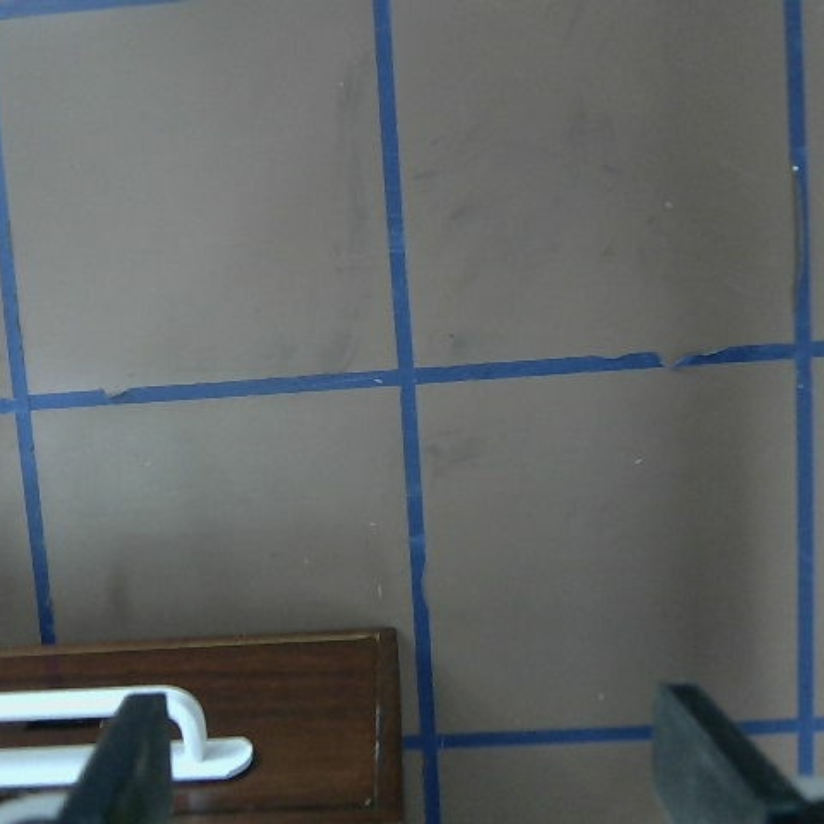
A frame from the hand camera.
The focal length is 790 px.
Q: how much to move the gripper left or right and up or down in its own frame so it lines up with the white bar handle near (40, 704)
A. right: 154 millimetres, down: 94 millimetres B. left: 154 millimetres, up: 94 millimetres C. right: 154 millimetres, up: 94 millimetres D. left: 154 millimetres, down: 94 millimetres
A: D
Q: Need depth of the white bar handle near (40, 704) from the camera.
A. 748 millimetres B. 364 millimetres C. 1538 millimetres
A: B
